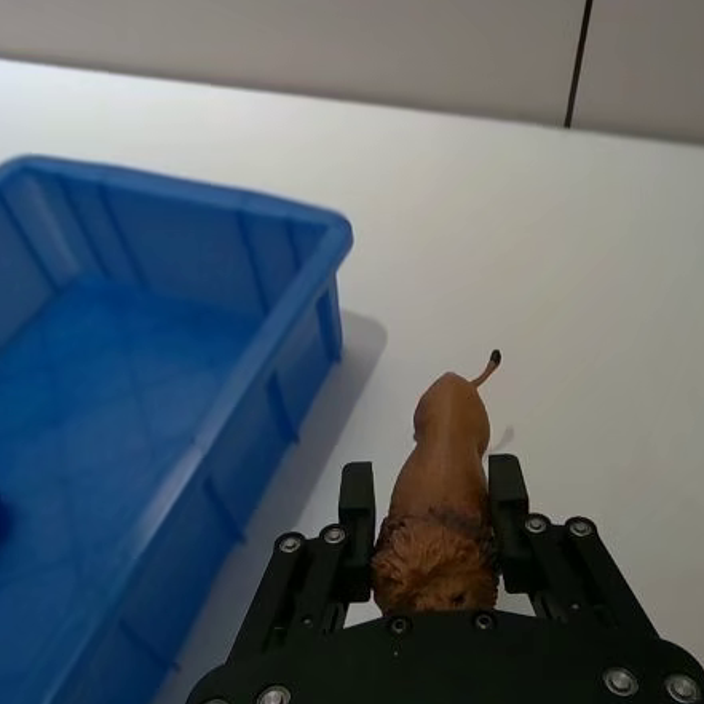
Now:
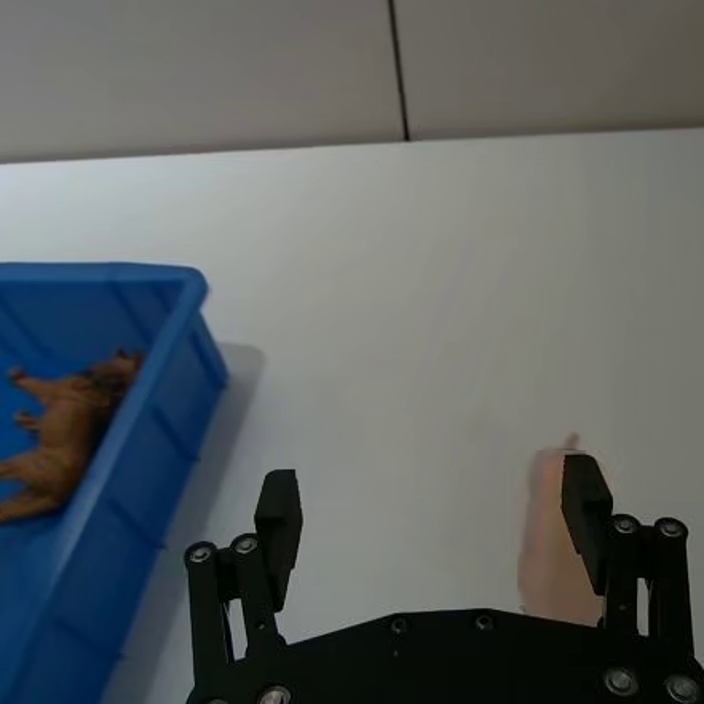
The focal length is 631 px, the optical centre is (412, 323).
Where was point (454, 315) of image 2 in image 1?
[617, 332]
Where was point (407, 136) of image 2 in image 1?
[569, 123]
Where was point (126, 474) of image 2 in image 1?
[228, 444]
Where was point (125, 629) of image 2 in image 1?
[185, 632]
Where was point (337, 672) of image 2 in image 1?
on the gripper
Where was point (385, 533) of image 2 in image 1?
hidden
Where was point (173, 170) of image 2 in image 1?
[305, 114]
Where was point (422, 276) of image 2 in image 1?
[580, 281]
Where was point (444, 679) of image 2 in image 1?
on the gripper
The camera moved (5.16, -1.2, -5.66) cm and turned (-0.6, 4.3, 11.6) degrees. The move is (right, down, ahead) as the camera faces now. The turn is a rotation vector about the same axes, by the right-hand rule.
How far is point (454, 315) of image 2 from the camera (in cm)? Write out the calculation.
Match in image 1: (617, 332)
Lens distortion: small
Without the rotation = (617, 332) rotated by (0.6, -4.3, -11.6) degrees = (563, 289)
Parallax in x = 563 - 454 = 109 px
Pixels from centre = 563 - 412 = 151 px
Depth = (focal length * move right - pixels from centre * move ahead) / parallax = (631 * 5.16 - 151 * (-5.66)) / 109 = (3255.96 - (-854.66)) / 109 = 4110.62 / 109 = 37.7 cm
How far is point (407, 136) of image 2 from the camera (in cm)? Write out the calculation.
Match in image 1: (569, 123)
Lens distortion: small
Without the rotation = (569, 123) rotated by (0.6, -4.3, -11.6) degrees = (477, 96)
Parallax in x = 477 - 407 = 70 px
Pixels from centre = 477 - 412 = 65 px
Depth = (focal length * move right - pixels from centre * move ahead) / parallax = (631 * 5.16 - 65 * (-5.66)) / 70 = (3255.96 - (-367.9)) / 70 = 3623.86 / 70 = 51.8 cm
